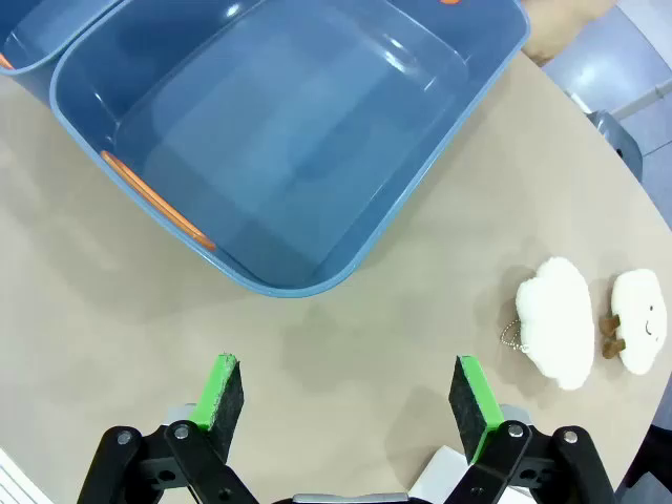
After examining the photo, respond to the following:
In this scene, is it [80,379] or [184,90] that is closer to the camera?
[80,379]

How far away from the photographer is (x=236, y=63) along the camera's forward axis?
10.27 inches

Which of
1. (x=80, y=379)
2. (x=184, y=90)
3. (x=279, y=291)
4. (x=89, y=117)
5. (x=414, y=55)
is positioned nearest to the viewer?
(x=279, y=291)

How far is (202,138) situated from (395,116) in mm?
145

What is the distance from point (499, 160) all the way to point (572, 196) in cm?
8.8

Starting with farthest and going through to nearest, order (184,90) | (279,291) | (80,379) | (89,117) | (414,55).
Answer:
(414,55) → (184,90) → (80,379) → (89,117) → (279,291)

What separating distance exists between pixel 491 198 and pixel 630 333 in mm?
185

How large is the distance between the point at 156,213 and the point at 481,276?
228 mm

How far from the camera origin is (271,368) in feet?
0.798

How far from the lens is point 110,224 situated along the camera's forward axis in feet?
0.777

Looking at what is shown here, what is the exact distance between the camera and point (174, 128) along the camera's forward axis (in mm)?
248

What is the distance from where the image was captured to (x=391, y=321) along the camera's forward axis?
261mm

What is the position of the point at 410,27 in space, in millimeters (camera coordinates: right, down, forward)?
(65, -205, 289)

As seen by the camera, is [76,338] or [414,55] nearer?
[76,338]

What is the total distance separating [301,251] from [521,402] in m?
0.213

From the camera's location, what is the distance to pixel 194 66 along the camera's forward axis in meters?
0.253

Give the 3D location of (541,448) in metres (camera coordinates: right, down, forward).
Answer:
(0.057, 0.053, 0.086)

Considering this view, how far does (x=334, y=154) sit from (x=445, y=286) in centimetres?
12.5

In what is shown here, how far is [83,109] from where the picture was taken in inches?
7.33

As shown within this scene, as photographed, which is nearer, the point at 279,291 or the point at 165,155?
the point at 279,291

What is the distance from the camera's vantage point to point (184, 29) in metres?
0.225

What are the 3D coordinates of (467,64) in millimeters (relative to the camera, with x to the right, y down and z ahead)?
(115, -172, 291)

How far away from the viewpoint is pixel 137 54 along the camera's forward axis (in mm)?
203
